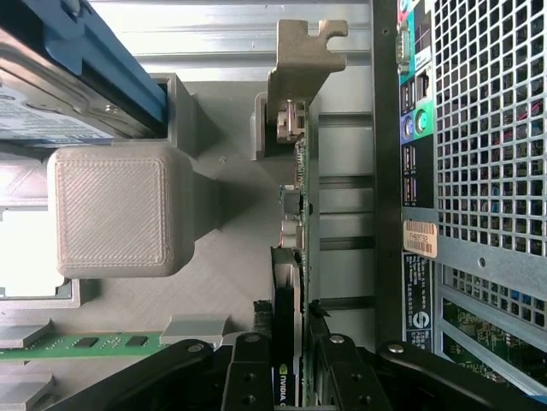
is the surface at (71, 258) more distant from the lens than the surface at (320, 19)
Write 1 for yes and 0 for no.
0
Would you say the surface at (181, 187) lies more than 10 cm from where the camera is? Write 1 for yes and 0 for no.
0
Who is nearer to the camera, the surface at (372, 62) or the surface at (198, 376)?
the surface at (198, 376)
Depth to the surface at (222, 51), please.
22 cm
